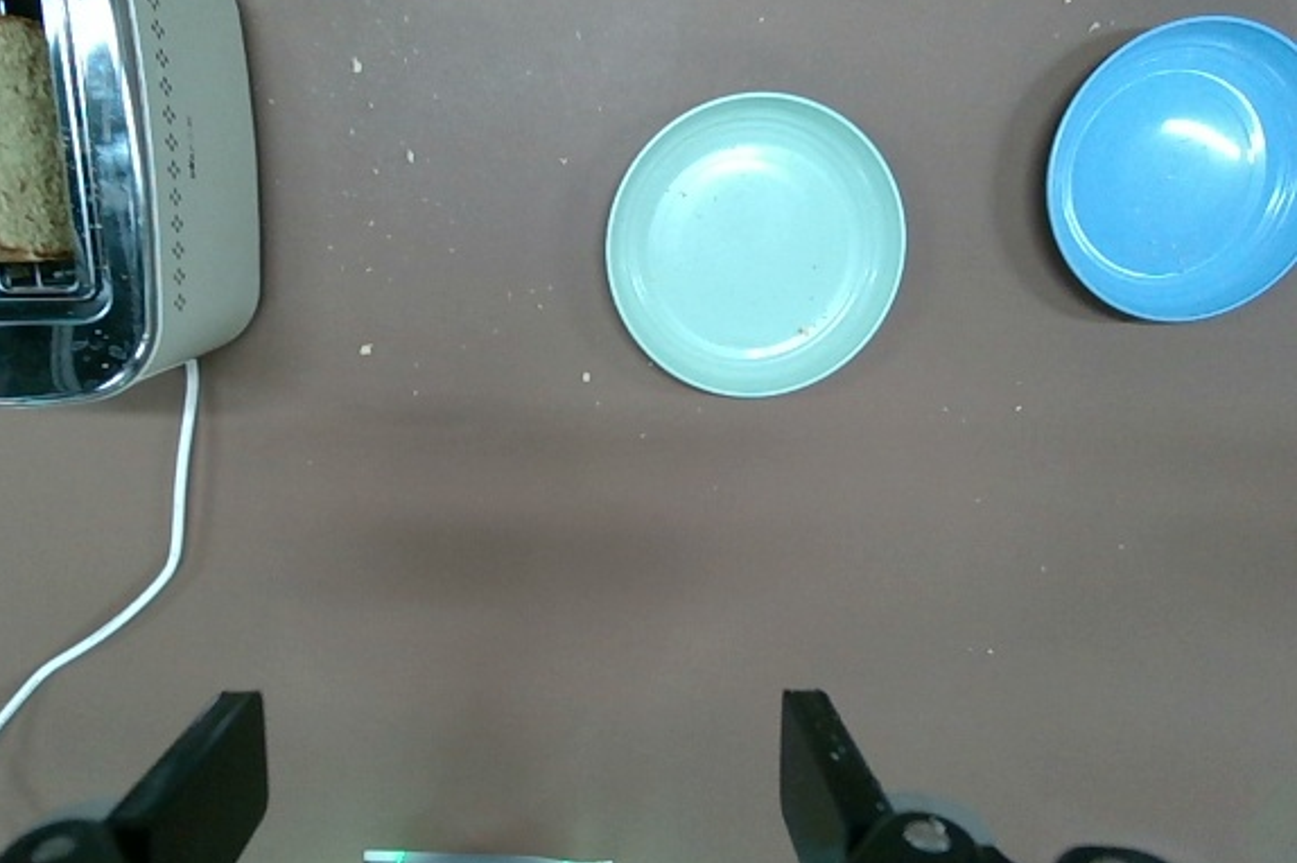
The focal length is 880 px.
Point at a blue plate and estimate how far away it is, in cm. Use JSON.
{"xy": [1173, 154], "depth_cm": 59.1}
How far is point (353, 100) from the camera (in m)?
0.566
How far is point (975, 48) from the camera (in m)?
0.577
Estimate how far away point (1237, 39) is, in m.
0.572
